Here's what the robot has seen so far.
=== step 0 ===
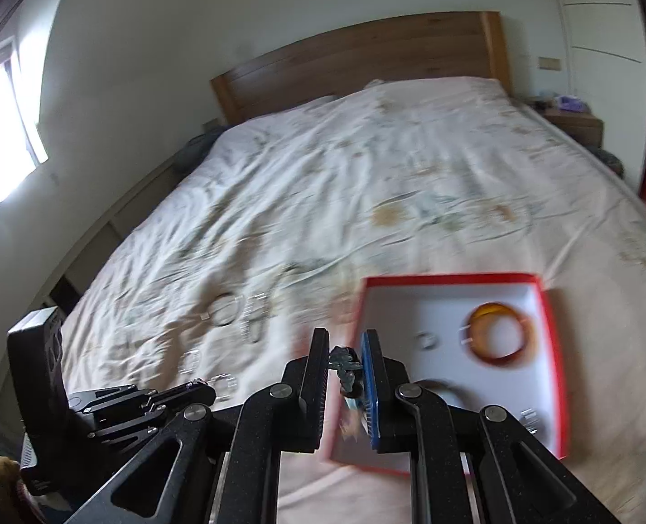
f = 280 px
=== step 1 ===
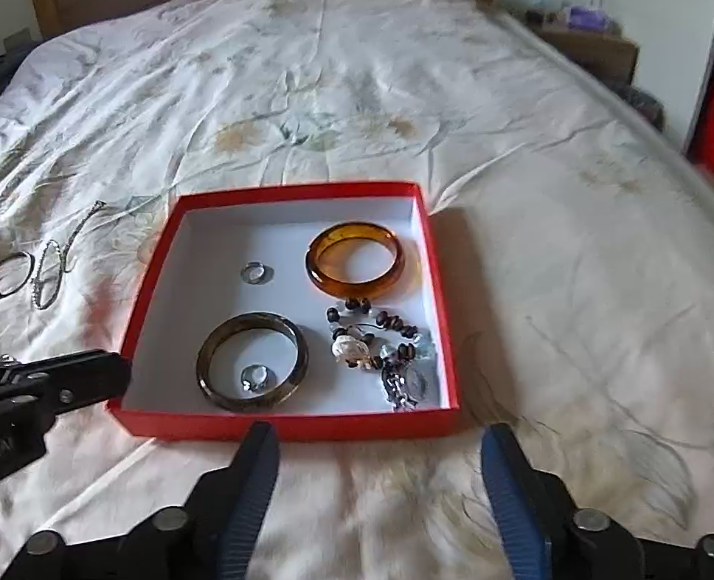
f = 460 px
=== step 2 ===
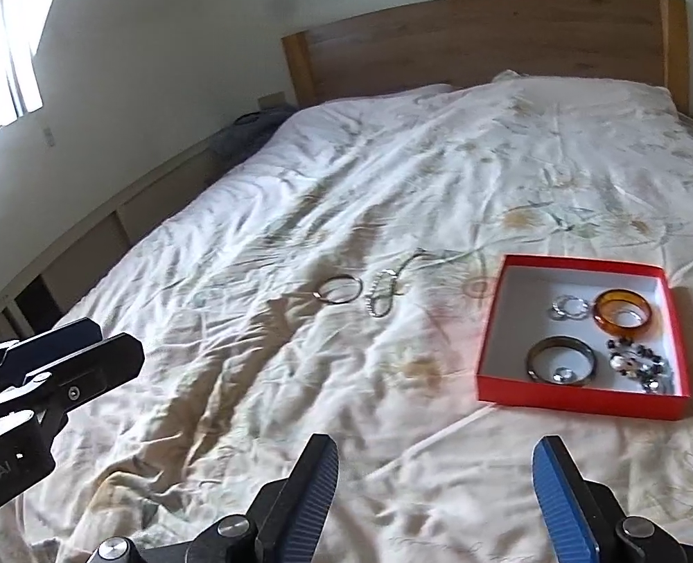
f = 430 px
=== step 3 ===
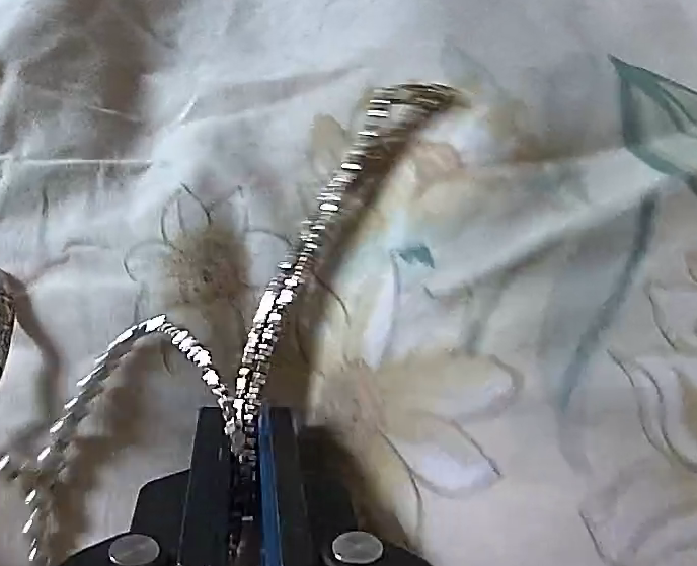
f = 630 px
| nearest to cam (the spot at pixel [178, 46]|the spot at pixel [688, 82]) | spot at pixel [688, 82] |
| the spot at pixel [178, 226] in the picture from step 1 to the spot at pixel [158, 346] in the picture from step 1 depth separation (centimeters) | 5.5 |
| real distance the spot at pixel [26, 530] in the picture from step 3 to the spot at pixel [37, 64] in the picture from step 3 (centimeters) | 12.8 |
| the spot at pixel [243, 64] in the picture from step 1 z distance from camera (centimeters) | 76.2 |
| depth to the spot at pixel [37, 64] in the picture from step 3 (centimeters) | 15.7 |
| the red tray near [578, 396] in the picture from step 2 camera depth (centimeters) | 32.6 |
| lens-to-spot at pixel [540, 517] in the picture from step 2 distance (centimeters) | 26.5 |
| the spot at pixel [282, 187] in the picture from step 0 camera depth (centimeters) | 69.2 |
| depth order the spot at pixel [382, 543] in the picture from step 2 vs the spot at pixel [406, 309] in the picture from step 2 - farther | spot at pixel [406, 309] in the picture from step 2 |
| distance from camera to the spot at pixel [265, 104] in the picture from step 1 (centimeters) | 60.6 |
